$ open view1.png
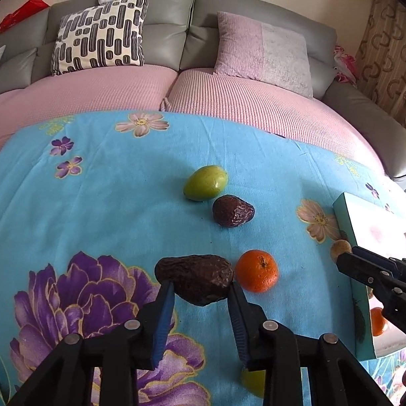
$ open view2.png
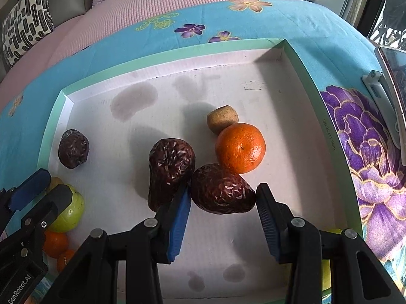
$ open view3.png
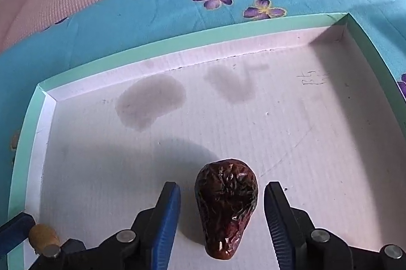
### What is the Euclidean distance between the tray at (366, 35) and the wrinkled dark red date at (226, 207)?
15.9 centimeters.

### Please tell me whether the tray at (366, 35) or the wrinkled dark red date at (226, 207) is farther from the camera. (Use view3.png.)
The tray.

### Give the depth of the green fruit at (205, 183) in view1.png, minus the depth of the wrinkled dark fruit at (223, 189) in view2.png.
10.5 centimeters.

